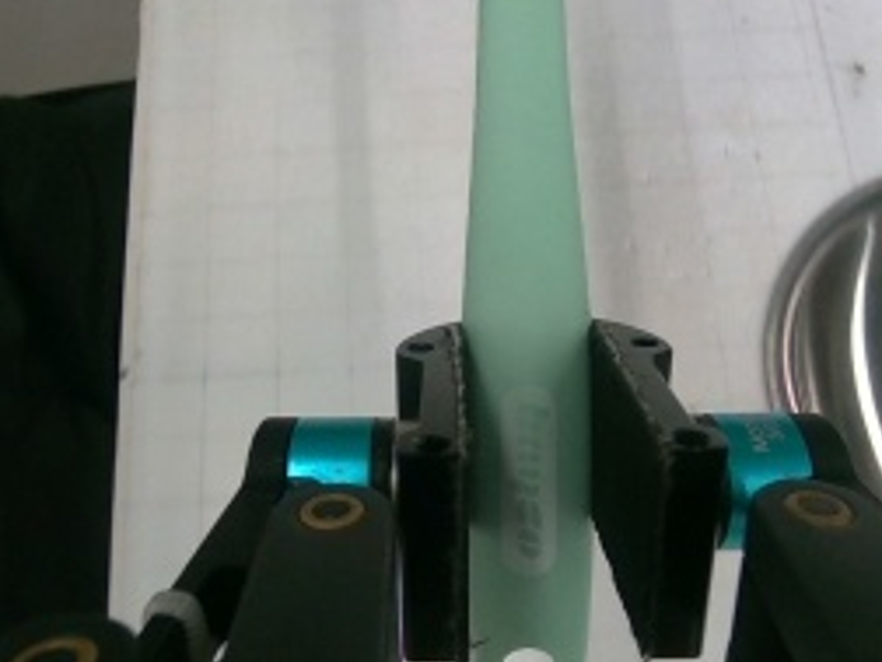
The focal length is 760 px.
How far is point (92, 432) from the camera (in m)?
0.375
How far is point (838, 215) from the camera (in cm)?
25.2
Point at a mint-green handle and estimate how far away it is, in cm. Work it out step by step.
Location: (526, 316)
Edge pixels: (467, 338), (586, 338)
Apparent span = 586 - 467 = 119 px
Actual span ~ 1.7 cm
Depth = focal length * actual span / apparent span = 760 * 1.7 / 119 = 10.9 cm
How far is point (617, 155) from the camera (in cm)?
26.2
